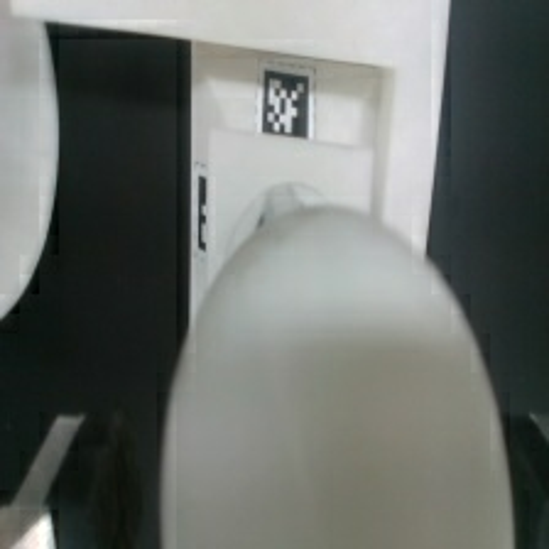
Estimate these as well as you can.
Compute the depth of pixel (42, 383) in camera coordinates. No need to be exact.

209 mm

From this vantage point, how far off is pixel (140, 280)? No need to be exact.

203 mm

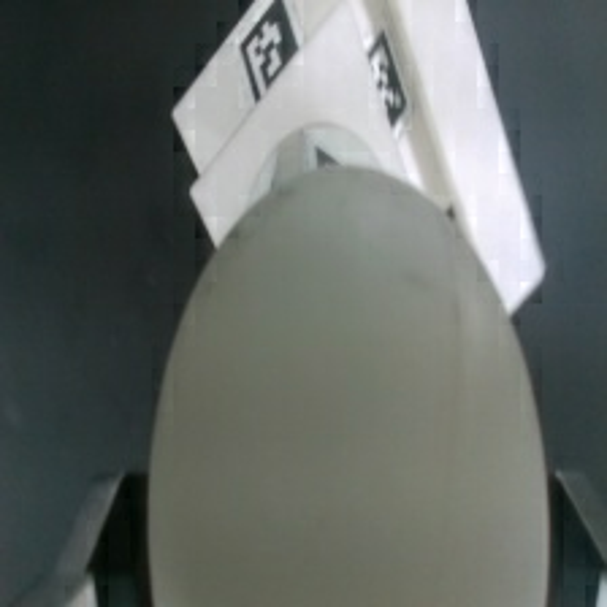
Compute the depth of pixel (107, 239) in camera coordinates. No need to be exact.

200 mm

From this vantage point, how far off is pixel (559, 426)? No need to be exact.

220 mm

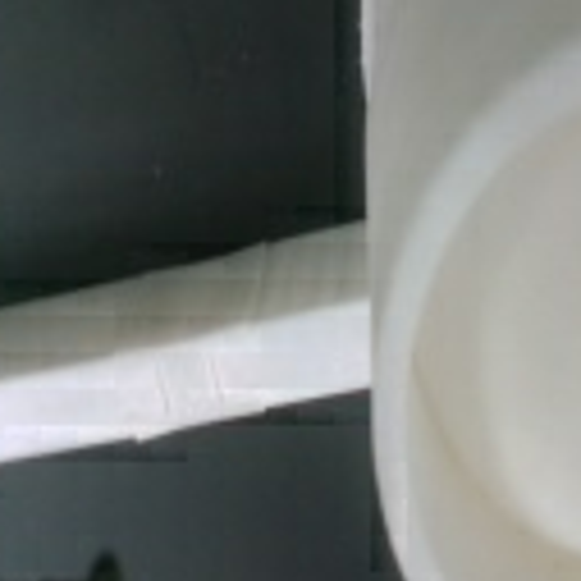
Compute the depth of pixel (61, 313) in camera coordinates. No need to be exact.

296 mm

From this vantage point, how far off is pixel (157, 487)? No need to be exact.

331 mm

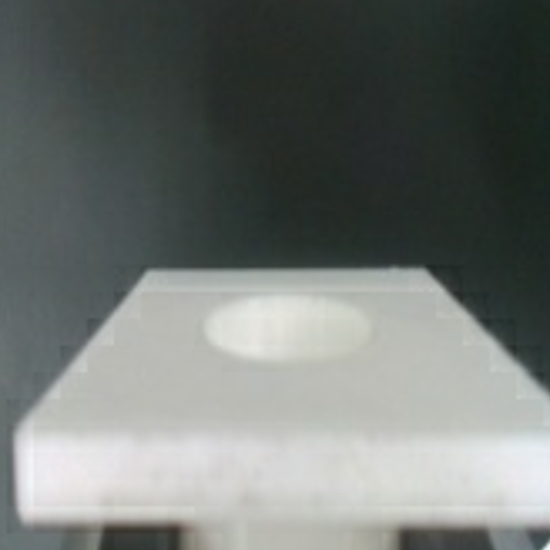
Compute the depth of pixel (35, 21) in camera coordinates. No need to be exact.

125 mm

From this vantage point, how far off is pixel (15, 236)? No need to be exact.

132 mm

